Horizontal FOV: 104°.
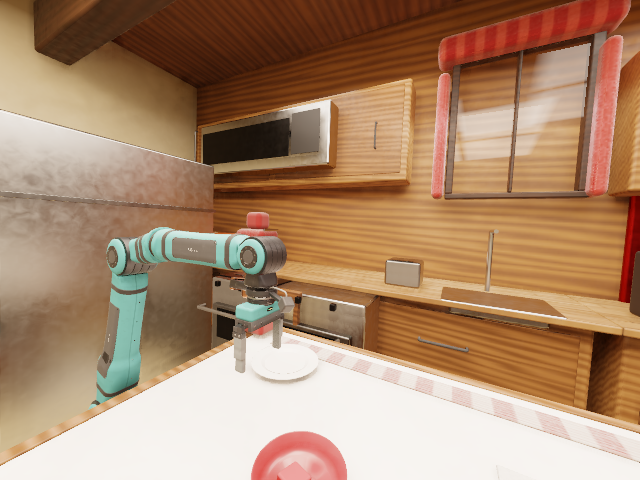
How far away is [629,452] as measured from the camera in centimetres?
63.2

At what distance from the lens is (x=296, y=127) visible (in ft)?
7.095

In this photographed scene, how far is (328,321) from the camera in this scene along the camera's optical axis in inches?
61.72

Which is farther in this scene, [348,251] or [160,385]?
[348,251]

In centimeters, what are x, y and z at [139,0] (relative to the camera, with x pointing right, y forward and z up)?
(-112.8, 157.7, 149.7)

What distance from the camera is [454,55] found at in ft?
5.786

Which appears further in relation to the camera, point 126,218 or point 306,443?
point 126,218

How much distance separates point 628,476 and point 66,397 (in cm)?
243.9

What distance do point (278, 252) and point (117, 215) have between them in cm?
170.5

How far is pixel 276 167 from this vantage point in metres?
2.336

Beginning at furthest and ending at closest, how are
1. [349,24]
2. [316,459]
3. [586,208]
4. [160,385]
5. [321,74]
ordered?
[321,74]
[349,24]
[586,208]
[160,385]
[316,459]

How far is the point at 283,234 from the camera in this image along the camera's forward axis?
2810mm

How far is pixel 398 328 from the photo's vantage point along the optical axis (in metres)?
1.681

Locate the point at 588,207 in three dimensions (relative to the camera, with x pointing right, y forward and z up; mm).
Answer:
(1761, 1655, 213)

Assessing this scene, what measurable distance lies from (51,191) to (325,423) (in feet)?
6.003

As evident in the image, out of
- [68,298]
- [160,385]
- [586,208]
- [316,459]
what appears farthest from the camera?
[586,208]

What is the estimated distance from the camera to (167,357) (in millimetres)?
2041

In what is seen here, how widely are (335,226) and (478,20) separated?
1940mm

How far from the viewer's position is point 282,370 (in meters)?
0.929

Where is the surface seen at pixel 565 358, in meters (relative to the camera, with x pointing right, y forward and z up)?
(1.257, 1.292, -0.607)

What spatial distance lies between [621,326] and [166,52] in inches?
163.45

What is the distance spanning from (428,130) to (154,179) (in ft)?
7.161

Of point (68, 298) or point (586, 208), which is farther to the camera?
point (586, 208)
